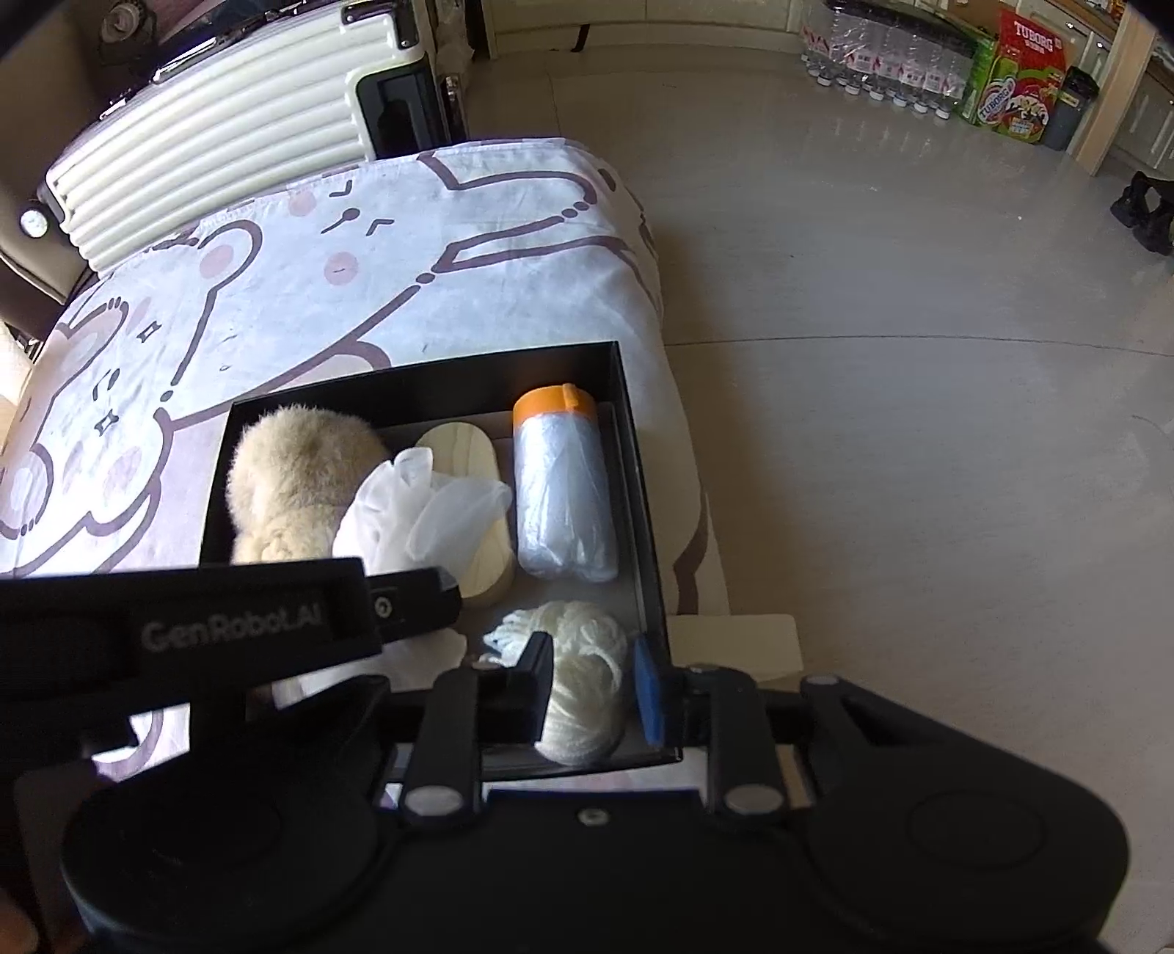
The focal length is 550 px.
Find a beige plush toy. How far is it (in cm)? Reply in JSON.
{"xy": [299, 465], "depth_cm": 20.8}
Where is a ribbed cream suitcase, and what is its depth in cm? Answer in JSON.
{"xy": [287, 100], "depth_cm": 34.0}
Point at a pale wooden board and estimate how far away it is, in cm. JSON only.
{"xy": [462, 448], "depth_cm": 26.3}
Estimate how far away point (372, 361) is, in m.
0.322
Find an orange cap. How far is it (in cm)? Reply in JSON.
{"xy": [560, 398], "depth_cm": 25.4}
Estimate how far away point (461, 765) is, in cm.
6.3
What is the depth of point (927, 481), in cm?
47.3
